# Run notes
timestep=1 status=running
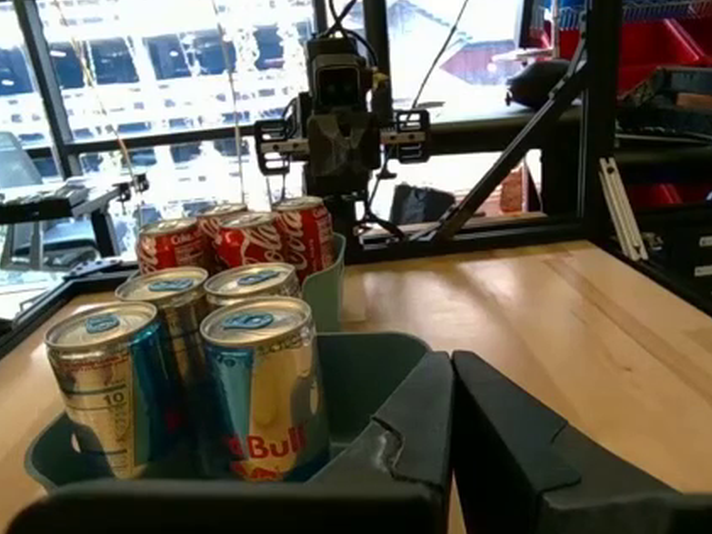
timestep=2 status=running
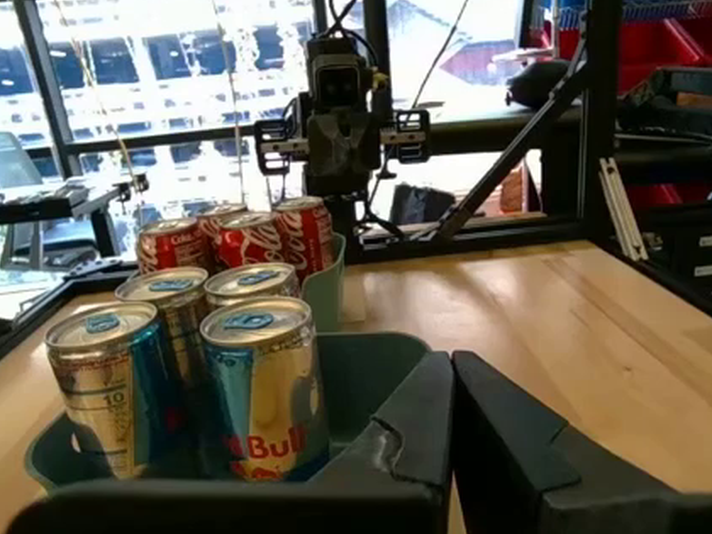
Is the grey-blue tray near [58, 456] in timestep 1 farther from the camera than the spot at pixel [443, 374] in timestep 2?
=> Yes
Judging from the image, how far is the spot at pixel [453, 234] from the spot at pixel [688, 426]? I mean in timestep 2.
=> 47.7 cm
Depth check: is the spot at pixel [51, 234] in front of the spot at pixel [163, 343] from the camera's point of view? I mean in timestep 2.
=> No
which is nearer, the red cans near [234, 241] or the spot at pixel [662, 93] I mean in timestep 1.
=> The red cans near [234, 241]
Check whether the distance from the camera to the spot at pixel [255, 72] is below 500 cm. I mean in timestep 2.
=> Yes
